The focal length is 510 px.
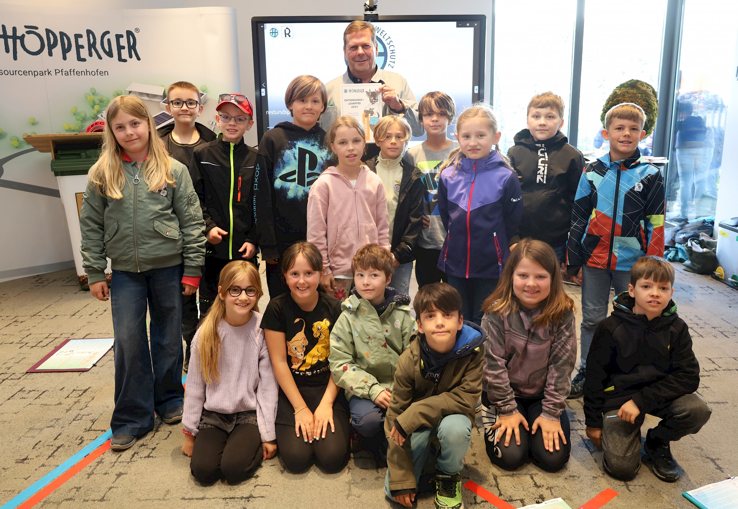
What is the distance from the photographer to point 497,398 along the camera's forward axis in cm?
176

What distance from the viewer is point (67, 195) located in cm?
385

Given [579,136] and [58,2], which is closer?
[58,2]

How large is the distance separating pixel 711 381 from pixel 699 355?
0.33 m

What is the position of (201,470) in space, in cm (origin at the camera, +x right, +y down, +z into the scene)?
(-55, 72, 168)

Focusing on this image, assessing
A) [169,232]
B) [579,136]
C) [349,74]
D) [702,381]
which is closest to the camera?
[169,232]

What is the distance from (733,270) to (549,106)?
8.30 feet

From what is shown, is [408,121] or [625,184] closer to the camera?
[625,184]

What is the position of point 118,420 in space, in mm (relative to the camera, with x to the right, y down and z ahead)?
(-961, 638, 1946)

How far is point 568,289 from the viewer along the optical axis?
3938 millimetres

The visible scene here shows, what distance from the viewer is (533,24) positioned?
5.23m

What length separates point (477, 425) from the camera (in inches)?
81.7

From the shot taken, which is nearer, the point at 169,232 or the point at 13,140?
the point at 169,232

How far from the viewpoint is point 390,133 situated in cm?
222

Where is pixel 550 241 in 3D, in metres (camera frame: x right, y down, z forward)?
(0.87, -0.06, 2.43)

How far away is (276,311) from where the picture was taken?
6.20 feet

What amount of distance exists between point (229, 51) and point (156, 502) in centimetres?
368

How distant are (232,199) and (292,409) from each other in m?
0.94

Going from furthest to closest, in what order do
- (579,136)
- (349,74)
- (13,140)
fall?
(579,136) → (13,140) → (349,74)

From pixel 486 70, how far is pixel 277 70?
7.17 feet

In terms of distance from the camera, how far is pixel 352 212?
2.10m

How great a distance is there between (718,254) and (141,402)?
4.24 meters

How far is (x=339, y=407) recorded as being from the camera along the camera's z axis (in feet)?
6.16
